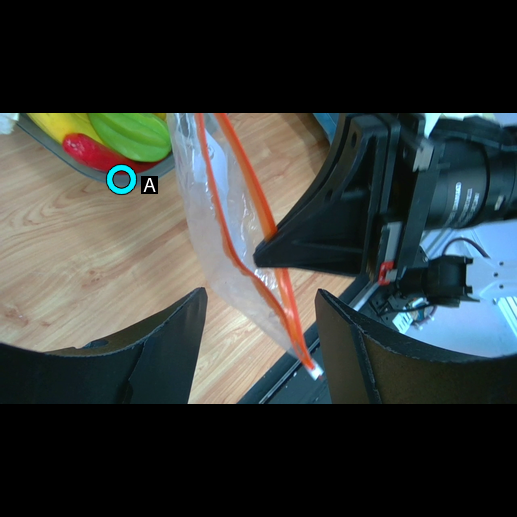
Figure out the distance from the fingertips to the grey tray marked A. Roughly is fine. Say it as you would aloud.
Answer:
twenty-five centimetres
